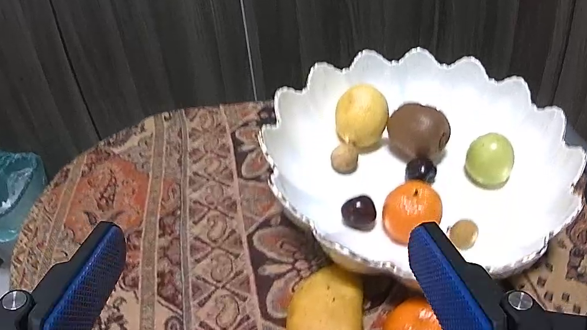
Does the lemon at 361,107 exceed the width that fits between gripper fingers opened to 100 mm? -> no
Considering only horizontal position, should the white scalloped bowl at 518,216 be moved right or left to be centred in the frame? -> left
Which direction, right or left, gets the lemon over to the green fruit at 489,163? -> right
To drag the white scalloped bowl at 518,216 across to the lemon, does it go up or down in the image? -> up
